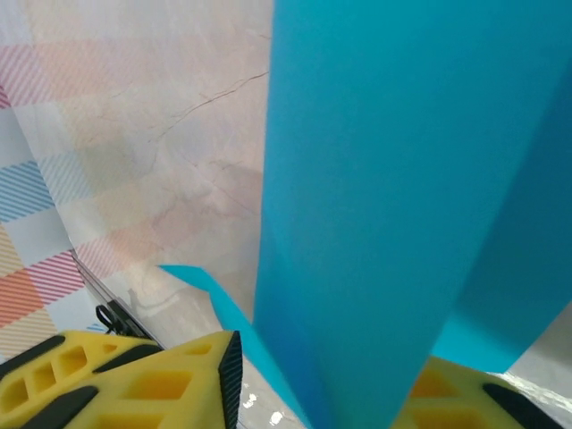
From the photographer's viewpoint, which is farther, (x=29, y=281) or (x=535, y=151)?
(x=29, y=281)

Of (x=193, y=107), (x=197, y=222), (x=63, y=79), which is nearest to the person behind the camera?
(x=193, y=107)

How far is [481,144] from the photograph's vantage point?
0.219 ft

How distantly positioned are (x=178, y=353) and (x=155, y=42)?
141 mm

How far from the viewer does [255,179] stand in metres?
0.143

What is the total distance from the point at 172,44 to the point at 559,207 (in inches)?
5.84

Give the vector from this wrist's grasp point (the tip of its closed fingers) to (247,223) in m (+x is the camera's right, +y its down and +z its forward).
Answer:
(-0.017, -0.031, 0.069)

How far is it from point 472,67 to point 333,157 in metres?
0.040

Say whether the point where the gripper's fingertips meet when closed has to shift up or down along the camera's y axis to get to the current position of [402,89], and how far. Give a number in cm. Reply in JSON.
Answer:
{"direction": "up", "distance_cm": 6.2}

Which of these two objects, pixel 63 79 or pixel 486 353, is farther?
pixel 63 79

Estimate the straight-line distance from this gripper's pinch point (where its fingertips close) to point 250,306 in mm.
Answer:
101

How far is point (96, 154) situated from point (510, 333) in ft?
1.004

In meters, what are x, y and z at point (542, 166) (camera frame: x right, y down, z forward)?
(0.050, -0.009, 0.067)

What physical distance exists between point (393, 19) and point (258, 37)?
0.053 metres

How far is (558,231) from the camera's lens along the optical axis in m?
0.071

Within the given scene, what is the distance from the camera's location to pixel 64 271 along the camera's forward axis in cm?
66.1

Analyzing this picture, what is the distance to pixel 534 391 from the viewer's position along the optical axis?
0.297ft

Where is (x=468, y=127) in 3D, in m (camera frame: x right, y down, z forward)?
(0.036, -0.017, 0.067)

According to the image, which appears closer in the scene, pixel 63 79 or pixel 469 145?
pixel 469 145

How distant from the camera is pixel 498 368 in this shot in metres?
0.095

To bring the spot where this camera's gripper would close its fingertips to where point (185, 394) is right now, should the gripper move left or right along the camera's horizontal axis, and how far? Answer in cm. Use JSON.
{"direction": "left", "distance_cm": 1.8}

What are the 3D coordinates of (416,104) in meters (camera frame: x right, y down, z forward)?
(0.028, -0.023, 0.072)

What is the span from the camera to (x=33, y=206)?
604mm

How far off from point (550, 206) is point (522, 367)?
0.154 feet

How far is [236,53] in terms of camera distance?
0.123 m

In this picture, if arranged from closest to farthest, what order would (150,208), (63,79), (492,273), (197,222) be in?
1. (492,273)
2. (197,222)
3. (150,208)
4. (63,79)

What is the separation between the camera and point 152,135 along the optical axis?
0.199 m
